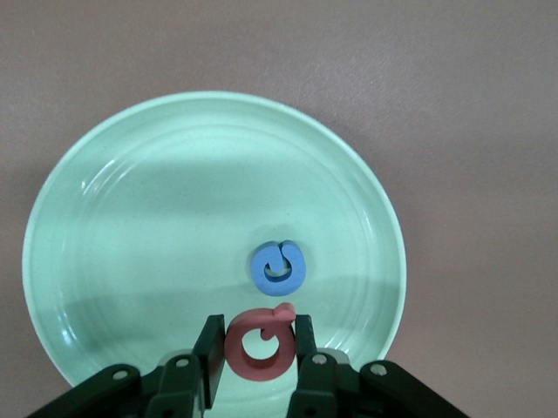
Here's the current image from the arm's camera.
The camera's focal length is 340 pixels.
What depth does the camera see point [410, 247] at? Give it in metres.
0.197 metres.
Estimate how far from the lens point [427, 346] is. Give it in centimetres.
21.0 centimetres.
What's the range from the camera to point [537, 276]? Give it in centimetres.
20.3 centimetres.
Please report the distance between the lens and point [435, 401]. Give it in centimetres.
9.3 centimetres.
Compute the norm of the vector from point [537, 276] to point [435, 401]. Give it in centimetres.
15.8 centimetres.
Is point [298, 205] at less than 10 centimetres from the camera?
No.
